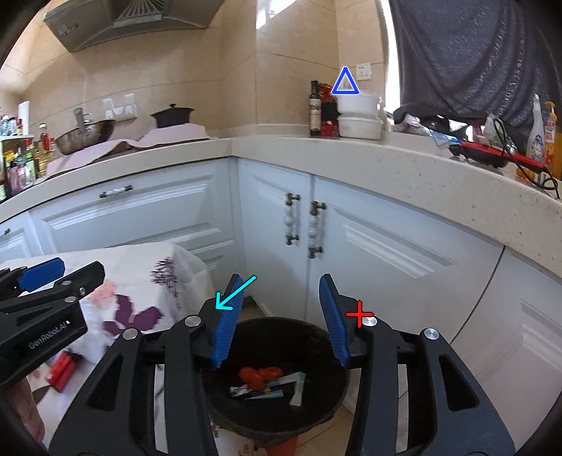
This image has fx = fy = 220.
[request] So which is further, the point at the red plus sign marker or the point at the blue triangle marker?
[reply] the point at the blue triangle marker
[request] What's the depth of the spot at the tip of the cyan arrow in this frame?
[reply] roughly 88 millimeters
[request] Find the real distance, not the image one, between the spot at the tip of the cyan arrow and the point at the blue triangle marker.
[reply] roughly 1003 millimeters
